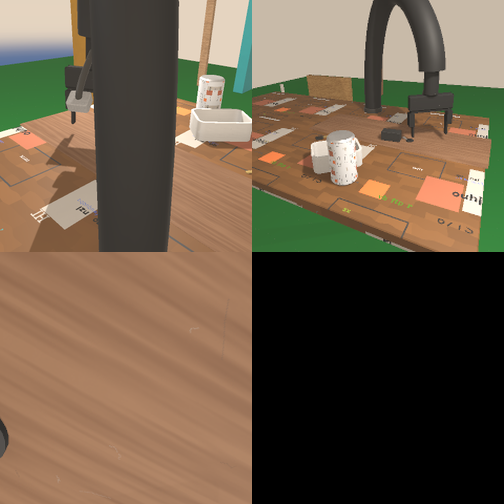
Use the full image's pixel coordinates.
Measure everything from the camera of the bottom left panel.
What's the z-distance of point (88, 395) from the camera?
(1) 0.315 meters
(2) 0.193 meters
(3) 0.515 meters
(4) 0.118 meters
(4)
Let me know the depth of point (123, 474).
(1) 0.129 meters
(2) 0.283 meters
(1)
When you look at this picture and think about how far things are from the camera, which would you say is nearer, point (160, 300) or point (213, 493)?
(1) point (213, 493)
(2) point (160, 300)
(2)
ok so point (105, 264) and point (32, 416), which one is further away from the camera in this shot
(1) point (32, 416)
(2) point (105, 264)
(1)
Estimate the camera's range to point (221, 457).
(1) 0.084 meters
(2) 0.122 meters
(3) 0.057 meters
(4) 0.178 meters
(2)
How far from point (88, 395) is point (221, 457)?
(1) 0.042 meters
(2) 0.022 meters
(1)
